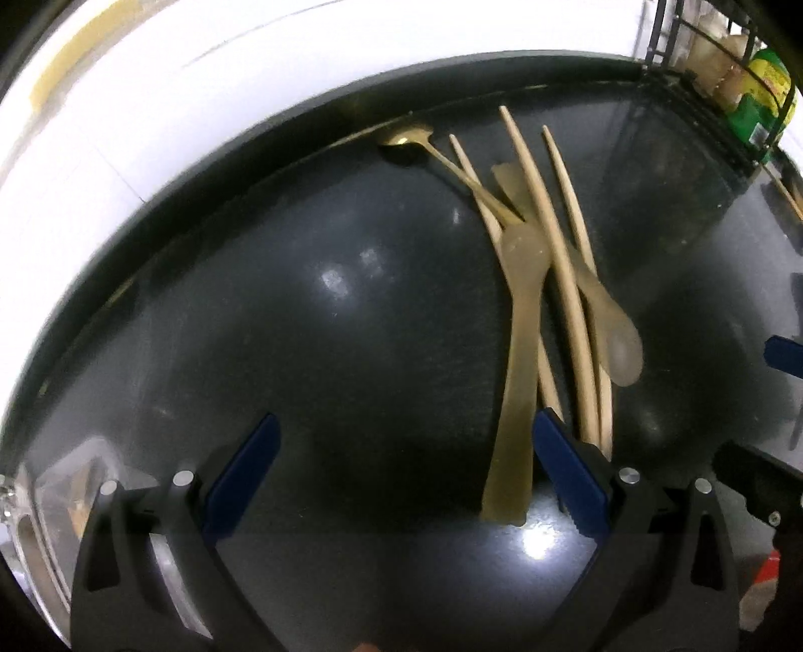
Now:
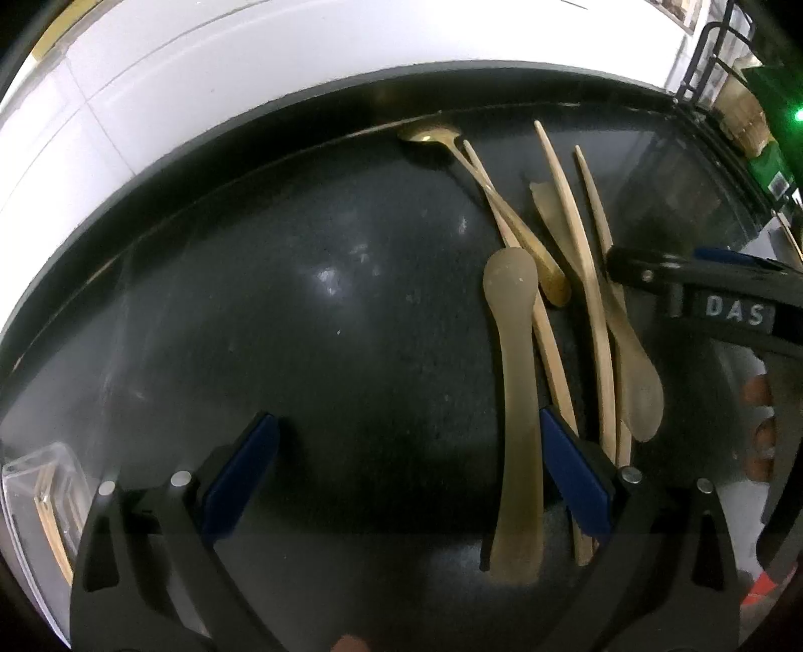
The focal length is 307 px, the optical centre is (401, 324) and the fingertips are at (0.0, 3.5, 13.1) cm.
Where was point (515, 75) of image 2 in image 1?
[479, 68]
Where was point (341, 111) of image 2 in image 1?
[321, 124]
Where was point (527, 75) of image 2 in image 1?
[491, 66]
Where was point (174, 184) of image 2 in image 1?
[182, 207]
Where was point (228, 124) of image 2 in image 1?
[223, 148]
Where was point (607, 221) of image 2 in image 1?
[574, 191]
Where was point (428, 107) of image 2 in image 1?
[400, 110]
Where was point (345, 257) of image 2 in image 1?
[343, 256]
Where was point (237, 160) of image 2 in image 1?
[235, 179]
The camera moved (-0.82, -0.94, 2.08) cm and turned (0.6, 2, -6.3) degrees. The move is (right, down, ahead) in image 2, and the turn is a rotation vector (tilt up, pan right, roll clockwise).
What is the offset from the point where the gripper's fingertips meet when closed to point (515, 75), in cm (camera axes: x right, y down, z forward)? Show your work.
In image 1: (479, 68)
Lens distortion: too large to triangulate
Depth by eye ≈ 17.6 cm
Right of the camera ≈ 9.3 cm
Down from the camera ≈ -20.3 cm
Offset = (right, down, depth) - fingertips = (9.3, -20.3, 17.6) - (0.0, 3.5, 13.1) = (9.3, -23.8, 4.5) cm
If I closed now, would that point be between the fingertips? no
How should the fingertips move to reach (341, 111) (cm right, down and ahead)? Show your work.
In image 1: (321, 124)
Lens distortion: too large to triangulate
Depth by eye ≈ 16.3 cm
Right of the camera ≈ -3.9 cm
Down from the camera ≈ -13.9 cm
Offset = (right, down, depth) - fingertips = (-3.9, -13.9, 16.3) - (0.0, 3.5, 13.1) = (-3.9, -17.4, 3.2) cm
If I closed now, would that point be between the fingertips? no
